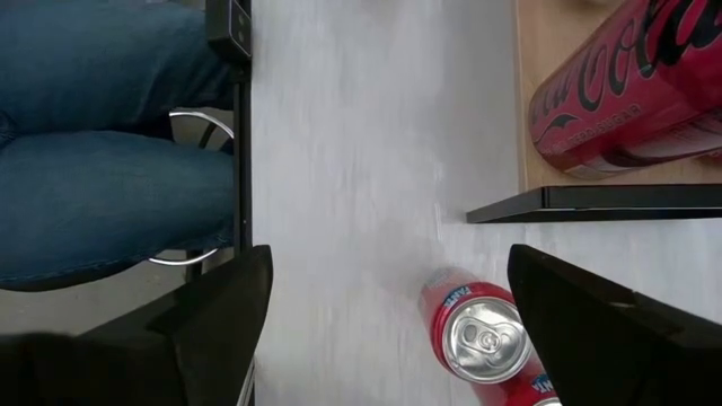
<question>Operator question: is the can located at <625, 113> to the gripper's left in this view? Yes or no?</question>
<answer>no</answer>
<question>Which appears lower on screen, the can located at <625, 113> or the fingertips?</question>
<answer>the fingertips</answer>
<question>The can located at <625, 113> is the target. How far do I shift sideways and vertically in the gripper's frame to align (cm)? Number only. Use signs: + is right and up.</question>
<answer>(8.6, 4.0)</answer>
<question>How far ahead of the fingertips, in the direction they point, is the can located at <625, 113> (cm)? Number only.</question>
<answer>3.8</answer>
